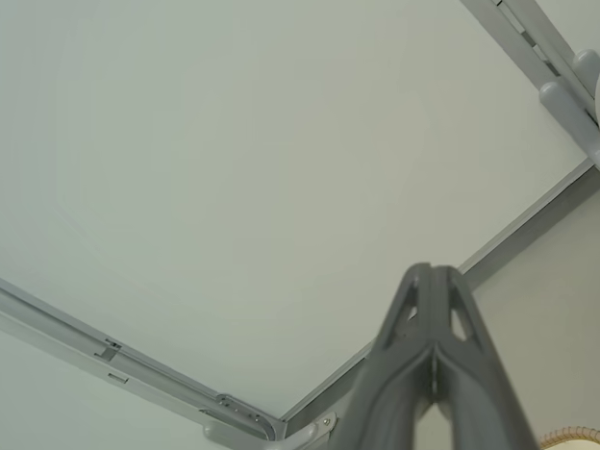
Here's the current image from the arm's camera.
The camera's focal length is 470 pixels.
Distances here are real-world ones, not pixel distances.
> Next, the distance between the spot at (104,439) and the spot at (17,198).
0.450 meters.
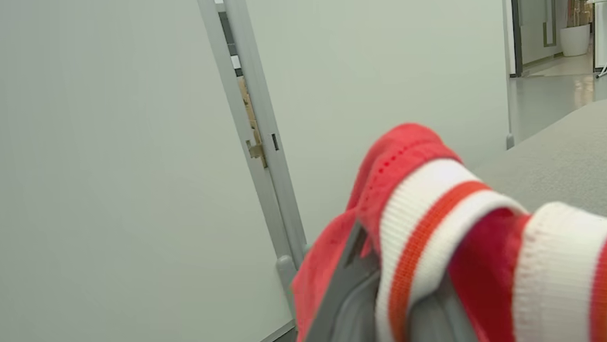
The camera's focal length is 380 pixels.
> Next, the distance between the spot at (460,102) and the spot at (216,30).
0.749 meters.
